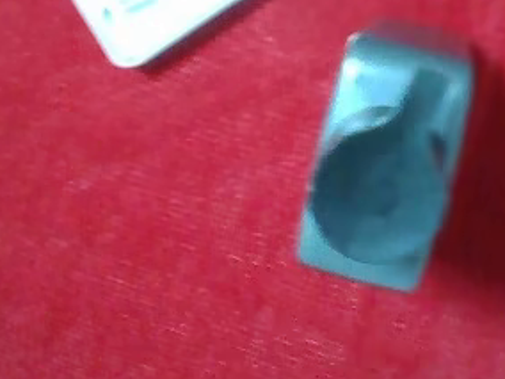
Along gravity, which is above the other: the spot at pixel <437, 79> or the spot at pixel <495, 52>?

the spot at pixel <437, 79>

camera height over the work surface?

around 376 mm

